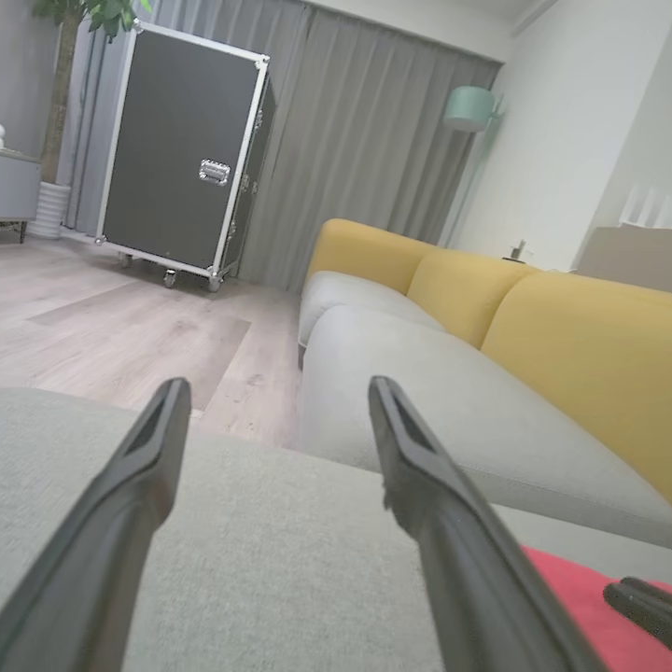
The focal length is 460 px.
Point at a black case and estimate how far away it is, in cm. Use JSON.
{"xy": [182, 150], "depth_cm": 244.0}
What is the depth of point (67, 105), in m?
3.117
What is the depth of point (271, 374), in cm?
176.7
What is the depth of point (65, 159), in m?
3.371
